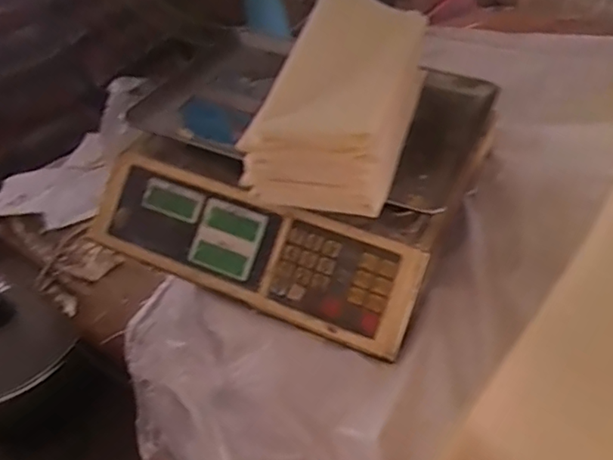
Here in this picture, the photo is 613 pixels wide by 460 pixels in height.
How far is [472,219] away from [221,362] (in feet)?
0.95

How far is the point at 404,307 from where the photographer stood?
0.47m

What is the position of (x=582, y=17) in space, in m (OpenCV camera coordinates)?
(0.459, -0.354, 0.903)

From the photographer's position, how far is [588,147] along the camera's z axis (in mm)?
623

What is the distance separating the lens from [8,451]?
116.8 cm

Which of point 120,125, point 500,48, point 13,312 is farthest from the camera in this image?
point 13,312

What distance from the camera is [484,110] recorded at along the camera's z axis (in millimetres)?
571

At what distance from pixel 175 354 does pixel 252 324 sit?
0.545ft

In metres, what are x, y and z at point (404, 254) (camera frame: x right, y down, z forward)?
(0.084, 0.021, 0.476)

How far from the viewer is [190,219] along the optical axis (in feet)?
1.82

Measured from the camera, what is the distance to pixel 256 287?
20.45 inches

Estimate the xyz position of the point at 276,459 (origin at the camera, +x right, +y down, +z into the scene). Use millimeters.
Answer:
(-23, 175, 430)

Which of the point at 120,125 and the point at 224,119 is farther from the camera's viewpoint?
the point at 120,125

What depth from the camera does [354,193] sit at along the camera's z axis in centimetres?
45.3

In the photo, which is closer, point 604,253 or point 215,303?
point 604,253

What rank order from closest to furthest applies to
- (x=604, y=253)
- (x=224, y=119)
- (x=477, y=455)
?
1. (x=477, y=455)
2. (x=604, y=253)
3. (x=224, y=119)

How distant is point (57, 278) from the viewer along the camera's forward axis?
84.9cm

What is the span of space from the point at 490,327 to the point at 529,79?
1.475 feet

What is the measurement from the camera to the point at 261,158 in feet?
1.55

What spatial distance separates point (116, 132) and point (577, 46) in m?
0.71

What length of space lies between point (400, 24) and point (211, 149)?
0.762 feet

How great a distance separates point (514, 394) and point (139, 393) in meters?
0.47

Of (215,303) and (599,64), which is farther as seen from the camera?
(599,64)
